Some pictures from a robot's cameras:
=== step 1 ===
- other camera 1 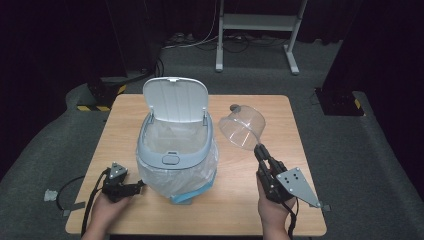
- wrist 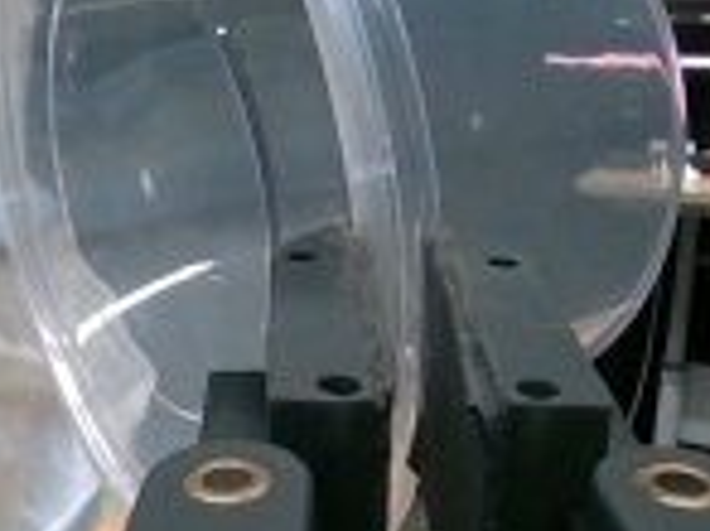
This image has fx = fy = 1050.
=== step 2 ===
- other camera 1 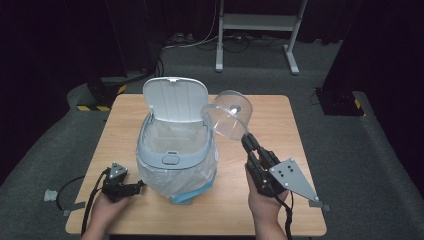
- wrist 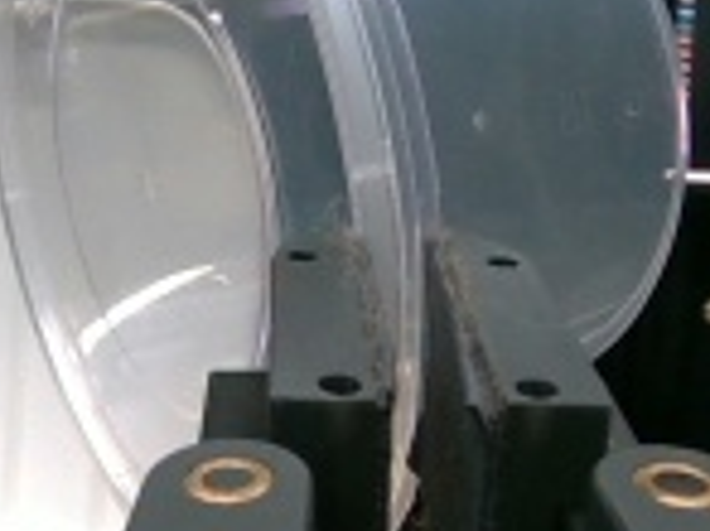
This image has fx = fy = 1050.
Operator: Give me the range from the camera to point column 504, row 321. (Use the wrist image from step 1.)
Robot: 9 centimetres.
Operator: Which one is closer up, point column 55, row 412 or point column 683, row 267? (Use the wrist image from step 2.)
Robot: Point column 55, row 412.
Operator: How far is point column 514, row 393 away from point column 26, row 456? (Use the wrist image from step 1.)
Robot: 18 centimetres.
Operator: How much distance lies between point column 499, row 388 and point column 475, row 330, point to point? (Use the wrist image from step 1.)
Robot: 1 centimetre.
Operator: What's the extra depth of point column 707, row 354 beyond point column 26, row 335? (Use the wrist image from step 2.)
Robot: 174 centimetres.
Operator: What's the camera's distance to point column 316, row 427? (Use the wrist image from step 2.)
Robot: 8 centimetres.
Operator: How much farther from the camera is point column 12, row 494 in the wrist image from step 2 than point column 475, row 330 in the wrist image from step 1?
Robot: 21 centimetres.
